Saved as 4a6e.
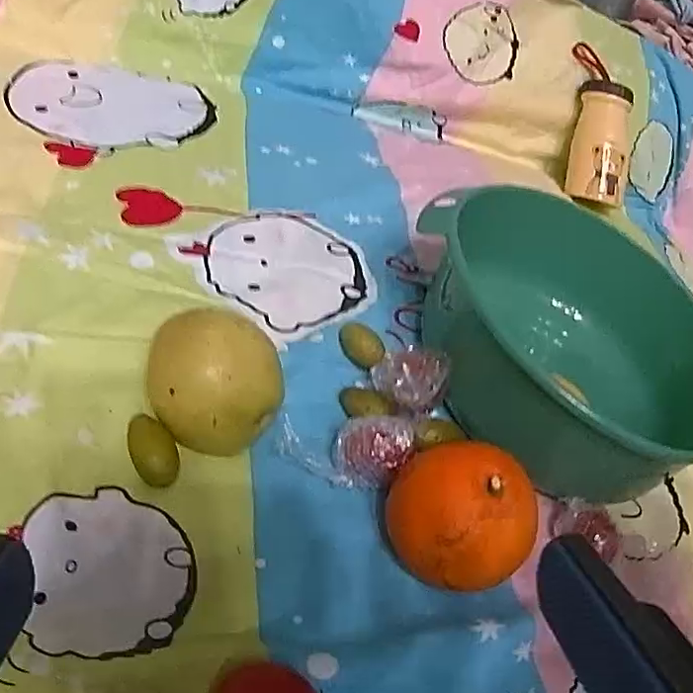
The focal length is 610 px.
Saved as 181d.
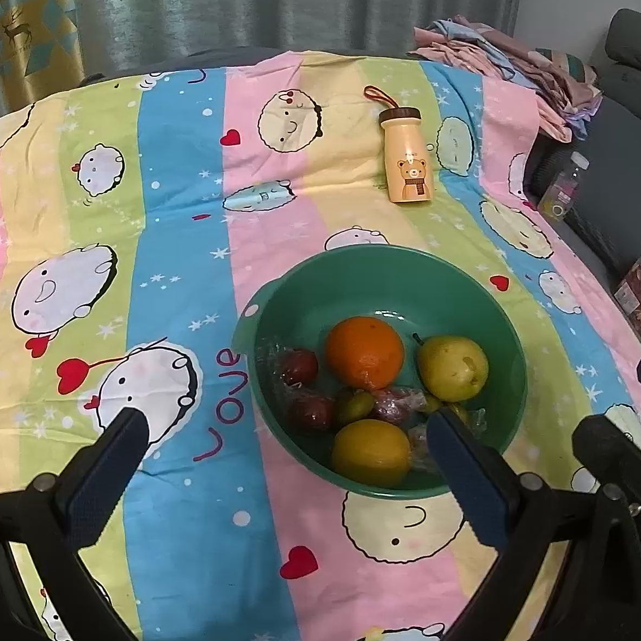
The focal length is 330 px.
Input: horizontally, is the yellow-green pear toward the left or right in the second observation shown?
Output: right
